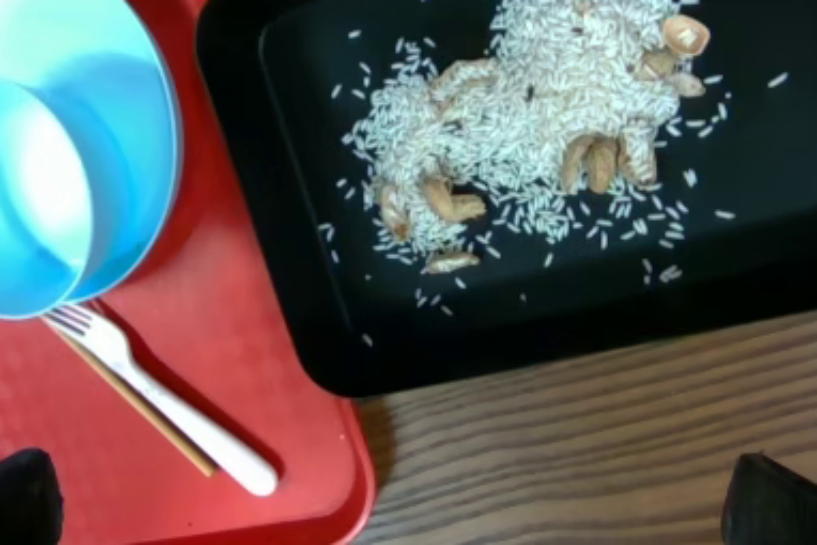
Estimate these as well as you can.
Query: Where does the fork seen at <101, 336> sit laterally compared with the fingertips? Roughly is fine. Reply in plain English.
Result: It comes to 162 millimetres to the left.
Query: Tell the distance of the fingers tips to the chopstick. Roughly is fine. Reply in plain English.
Result: The gap is 321 millimetres.
Query: Is the fork seen at <101, 336> beyond where the jaws end up after a 570 millimetres advance along their pointing direction? Return a boolean.
Result: False
